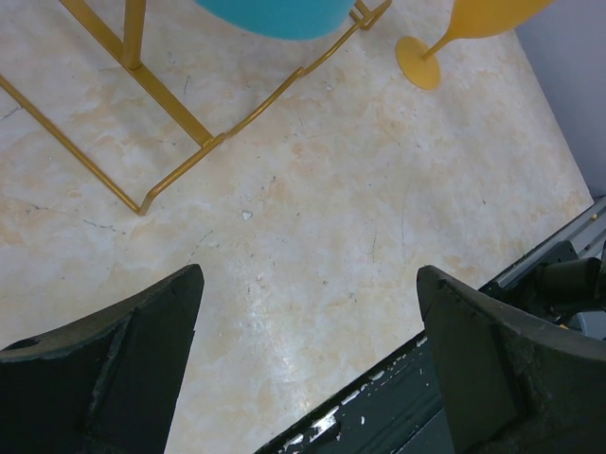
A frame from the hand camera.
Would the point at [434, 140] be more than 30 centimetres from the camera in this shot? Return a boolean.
True
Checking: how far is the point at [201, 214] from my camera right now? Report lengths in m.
About 0.29 metres.
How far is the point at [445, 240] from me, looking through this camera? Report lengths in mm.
I'd say 413 millimetres.
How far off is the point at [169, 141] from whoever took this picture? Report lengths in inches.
I'd say 11 inches.
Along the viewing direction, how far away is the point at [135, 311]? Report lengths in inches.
About 4 inches from the camera.
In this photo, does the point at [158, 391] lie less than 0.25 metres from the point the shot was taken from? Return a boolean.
True
